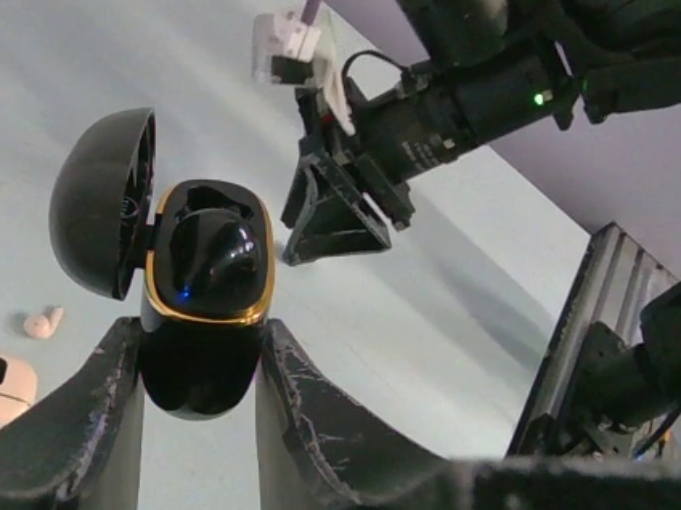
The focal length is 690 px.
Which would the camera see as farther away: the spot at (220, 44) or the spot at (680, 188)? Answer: The spot at (680, 188).
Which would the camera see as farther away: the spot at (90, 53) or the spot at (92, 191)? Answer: The spot at (90, 53).
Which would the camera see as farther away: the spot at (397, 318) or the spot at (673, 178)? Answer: The spot at (673, 178).
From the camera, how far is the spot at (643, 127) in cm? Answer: 89.0cm.
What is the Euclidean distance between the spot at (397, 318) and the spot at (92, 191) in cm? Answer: 52.4cm.
